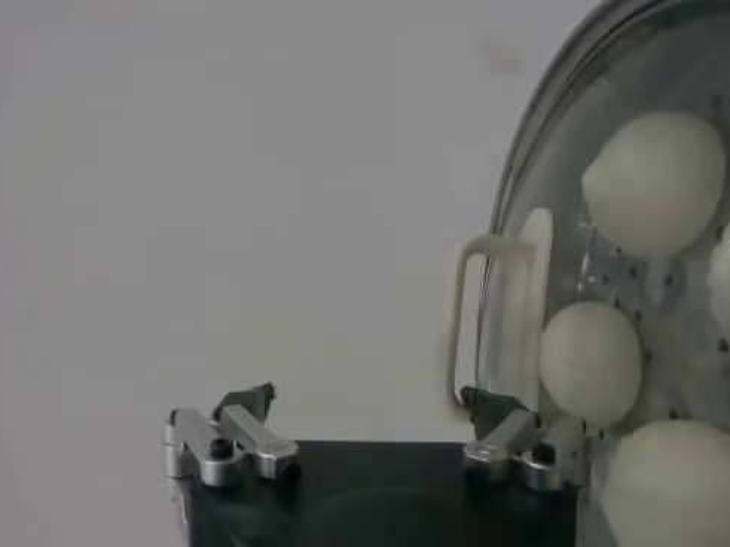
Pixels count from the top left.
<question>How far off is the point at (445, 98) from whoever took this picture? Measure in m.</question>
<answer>0.569 m</answer>
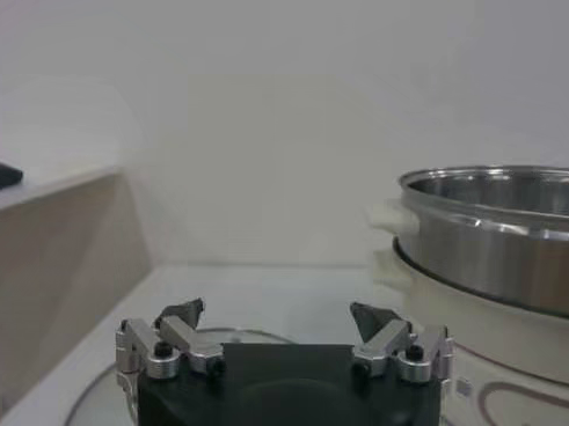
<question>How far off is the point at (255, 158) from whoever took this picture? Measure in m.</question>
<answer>0.701 m</answer>
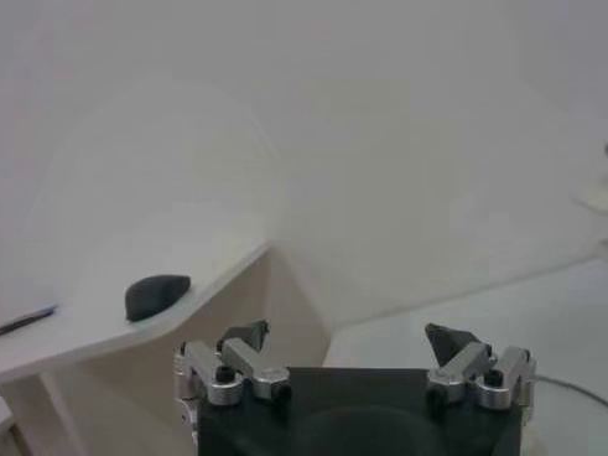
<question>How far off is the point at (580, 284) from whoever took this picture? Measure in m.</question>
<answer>0.574 m</answer>
